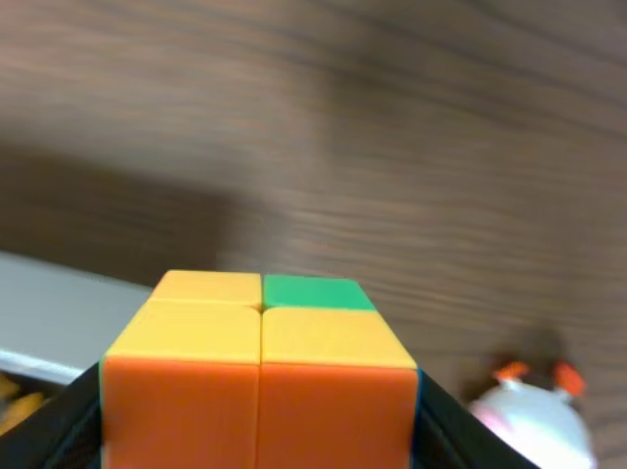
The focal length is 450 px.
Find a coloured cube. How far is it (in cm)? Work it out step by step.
Pixel: (289, 290)
Endpoints: (263, 291), (364, 293)
Apparent size = sqrt((364 - 263)^2 + (293 - 291)^2) = 101 px
True size: about 2.4 cm
Depth = focal length * true size / apparent size = 450 * 2.4 / 101 = 10.7 cm
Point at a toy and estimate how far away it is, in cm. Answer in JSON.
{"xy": [529, 414], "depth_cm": 22.7}
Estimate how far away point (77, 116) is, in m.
0.239
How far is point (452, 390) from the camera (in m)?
0.263
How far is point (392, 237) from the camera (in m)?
0.250
